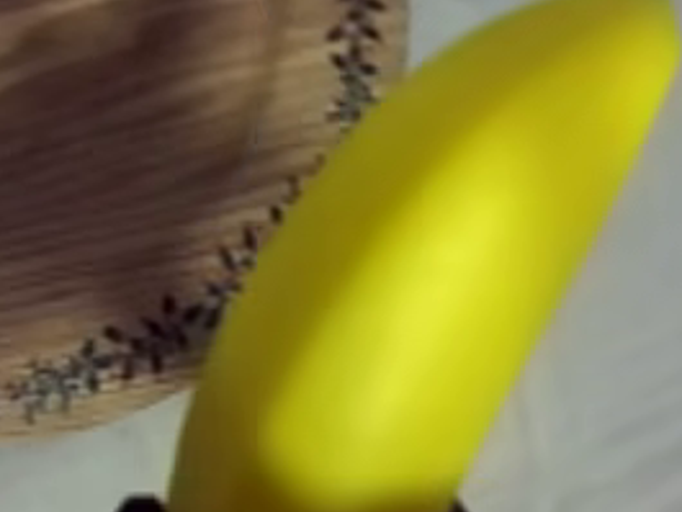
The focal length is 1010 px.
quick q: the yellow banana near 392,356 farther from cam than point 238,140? Nope.
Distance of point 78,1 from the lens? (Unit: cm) It's 33.1 cm away.
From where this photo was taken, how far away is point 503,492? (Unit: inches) Roughly 16.9 in.
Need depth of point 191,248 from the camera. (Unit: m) Point 191,248 sits about 0.352 m away.
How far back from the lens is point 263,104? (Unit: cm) Estimated at 35.6 cm.
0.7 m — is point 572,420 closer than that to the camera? Yep.
